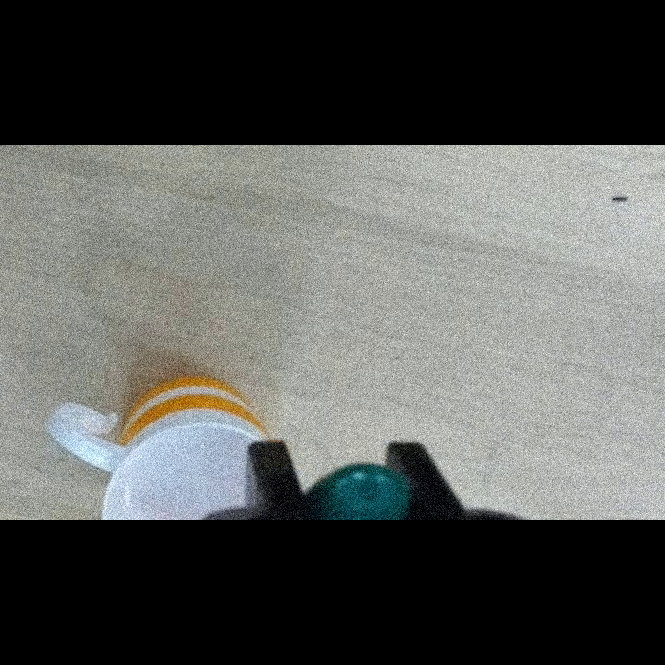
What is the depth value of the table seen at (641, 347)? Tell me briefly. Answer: Depth: 40.3 centimetres.
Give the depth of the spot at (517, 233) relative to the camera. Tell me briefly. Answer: About 37.8 centimetres.
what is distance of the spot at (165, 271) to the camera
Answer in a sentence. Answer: I'd say 34.8 centimetres.
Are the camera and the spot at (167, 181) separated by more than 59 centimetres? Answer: no
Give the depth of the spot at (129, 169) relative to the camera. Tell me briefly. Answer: Roughly 33.6 centimetres.
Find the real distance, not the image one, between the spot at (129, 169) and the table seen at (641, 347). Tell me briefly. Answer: Straight line: 24.7 centimetres.
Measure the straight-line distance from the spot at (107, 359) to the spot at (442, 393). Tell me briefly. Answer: ~15.5 centimetres
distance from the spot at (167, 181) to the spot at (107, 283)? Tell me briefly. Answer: Looks like 5.0 centimetres.
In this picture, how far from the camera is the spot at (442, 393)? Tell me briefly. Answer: Roughly 38.7 centimetres.
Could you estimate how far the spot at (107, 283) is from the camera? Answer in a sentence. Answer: It's 34.3 centimetres away.
